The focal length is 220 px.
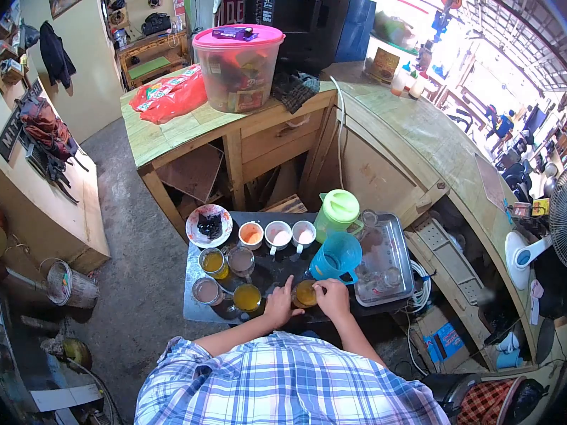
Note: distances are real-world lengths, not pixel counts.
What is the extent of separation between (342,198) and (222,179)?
475 millimetres

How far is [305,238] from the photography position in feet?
2.44

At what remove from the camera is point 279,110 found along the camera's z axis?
0.70 meters

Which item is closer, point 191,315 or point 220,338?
point 220,338

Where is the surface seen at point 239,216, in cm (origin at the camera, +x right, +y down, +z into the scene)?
(-15.8, 1.6, 77.8)

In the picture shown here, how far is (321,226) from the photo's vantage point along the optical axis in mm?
688

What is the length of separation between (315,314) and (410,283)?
1.340 ft

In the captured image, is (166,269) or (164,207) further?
(166,269)

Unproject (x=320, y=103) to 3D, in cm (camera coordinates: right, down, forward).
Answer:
(14.7, -43.5, 78.6)

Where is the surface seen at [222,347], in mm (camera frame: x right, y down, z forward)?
(-127, 289, 389)

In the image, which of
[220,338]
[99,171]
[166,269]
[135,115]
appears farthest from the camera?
[99,171]

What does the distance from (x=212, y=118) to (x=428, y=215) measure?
922mm

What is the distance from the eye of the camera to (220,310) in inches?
24.62

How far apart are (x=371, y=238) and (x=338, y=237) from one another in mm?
289

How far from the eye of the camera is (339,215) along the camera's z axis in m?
0.60

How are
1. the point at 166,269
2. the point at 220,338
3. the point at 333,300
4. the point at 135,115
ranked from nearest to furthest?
the point at 220,338
the point at 333,300
the point at 135,115
the point at 166,269

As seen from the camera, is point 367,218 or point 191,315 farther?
point 367,218

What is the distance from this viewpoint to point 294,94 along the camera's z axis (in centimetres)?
70.4

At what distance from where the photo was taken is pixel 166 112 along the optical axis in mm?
573

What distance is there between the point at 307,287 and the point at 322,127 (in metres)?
0.72

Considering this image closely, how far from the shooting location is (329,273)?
59.6cm

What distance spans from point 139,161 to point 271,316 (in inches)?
21.42

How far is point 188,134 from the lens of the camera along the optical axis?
0.56m
